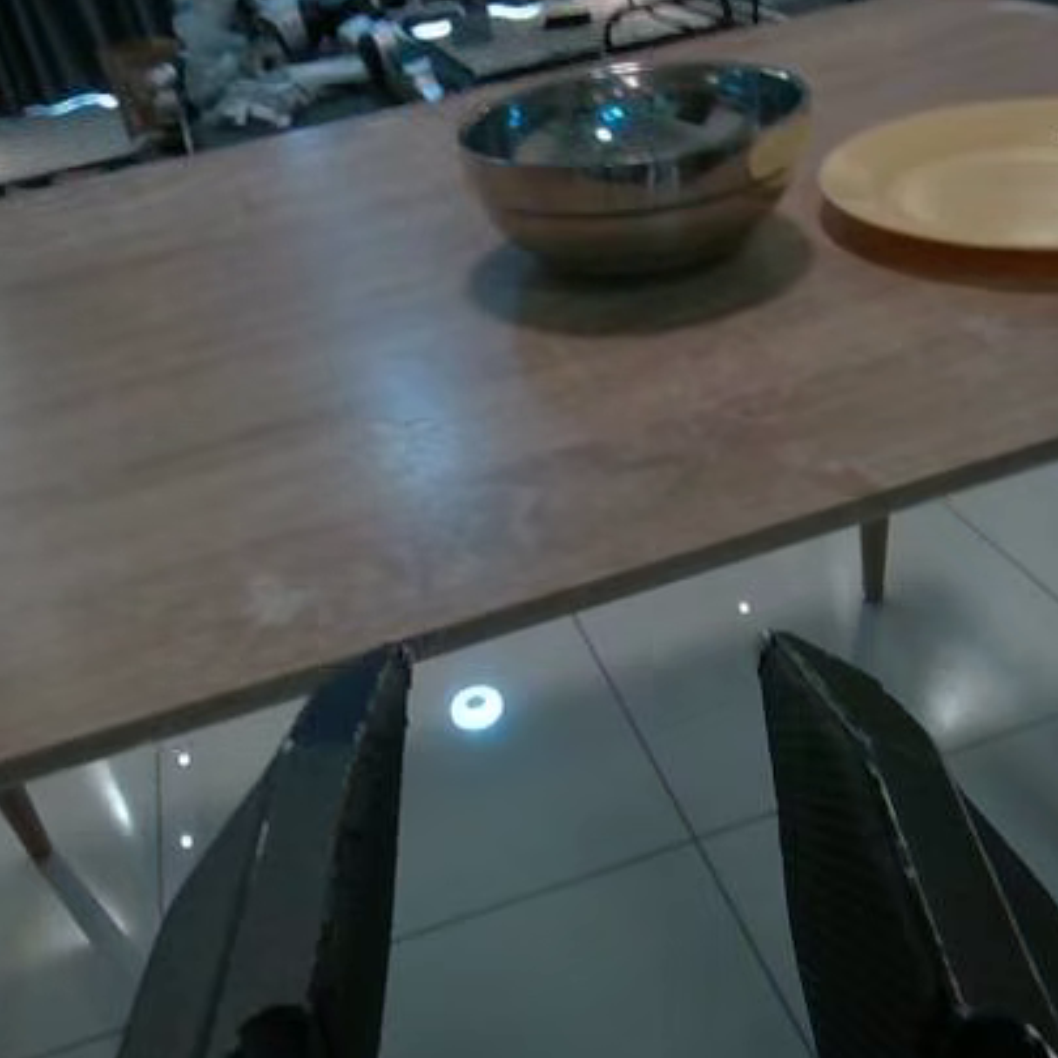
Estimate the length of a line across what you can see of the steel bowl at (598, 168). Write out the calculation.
True span ≈ 13.5 cm
Edges: (466, 168), (790, 168)
Apparent span = 790 − 466 = 324 px
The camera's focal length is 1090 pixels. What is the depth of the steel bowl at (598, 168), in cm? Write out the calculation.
Distance from the camera = focal length × true span ÷ apparent span = 1090 × 13.5 ÷ 324 = 45.4 cm
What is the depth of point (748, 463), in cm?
34.6
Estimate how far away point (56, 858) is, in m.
1.28
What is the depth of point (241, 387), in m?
0.44
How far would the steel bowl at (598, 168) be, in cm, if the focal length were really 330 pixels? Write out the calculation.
Distance from the camera = focal length × true span ÷ apparent span = 330 × 13.5 ÷ 324 = 13.8 cm
